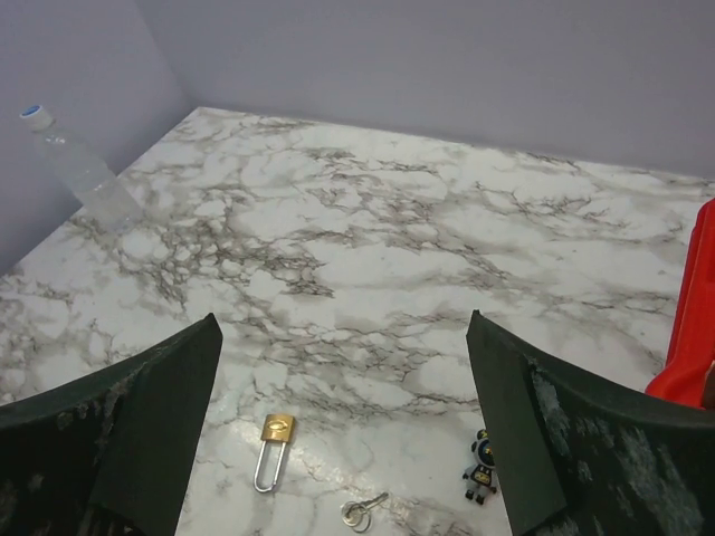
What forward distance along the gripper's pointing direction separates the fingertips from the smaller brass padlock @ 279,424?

84 millimeters.

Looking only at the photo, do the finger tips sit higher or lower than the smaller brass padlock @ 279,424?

In the photo, the finger tips appear higher than the smaller brass padlock @ 279,424.

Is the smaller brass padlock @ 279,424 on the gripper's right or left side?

My answer: left.

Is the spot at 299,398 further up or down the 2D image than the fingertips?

In the 2D image, the spot at 299,398 appears further down.

